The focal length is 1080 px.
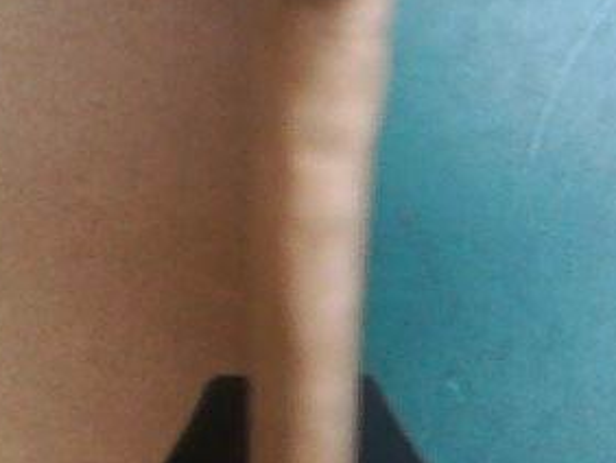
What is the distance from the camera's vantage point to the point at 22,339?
0.166 metres

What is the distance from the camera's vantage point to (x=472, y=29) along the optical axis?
0.156 m

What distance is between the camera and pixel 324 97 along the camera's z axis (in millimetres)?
156

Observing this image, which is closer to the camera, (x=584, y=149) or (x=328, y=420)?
(x=328, y=420)

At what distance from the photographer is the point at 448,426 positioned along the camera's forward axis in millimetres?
170

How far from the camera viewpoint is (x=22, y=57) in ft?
0.509

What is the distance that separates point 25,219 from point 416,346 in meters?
0.062

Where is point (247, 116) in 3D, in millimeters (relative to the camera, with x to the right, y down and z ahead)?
(-9, -17, 157)

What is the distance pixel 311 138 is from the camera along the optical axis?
6.18 inches

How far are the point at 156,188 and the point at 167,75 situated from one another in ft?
0.056

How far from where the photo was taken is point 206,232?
16.1 cm

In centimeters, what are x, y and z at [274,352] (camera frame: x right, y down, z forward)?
(-0.5, 1.8, 16.4)

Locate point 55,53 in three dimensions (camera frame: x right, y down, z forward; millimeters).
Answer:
(-37, -26, 155)

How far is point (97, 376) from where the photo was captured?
0.550 ft

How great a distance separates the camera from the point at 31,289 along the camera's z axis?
0.539 ft

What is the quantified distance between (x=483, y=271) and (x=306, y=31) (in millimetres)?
45

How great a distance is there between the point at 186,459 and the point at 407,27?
0.080 meters

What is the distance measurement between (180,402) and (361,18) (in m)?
0.065

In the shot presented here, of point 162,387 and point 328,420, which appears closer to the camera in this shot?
point 328,420

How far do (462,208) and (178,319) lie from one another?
0.151 feet
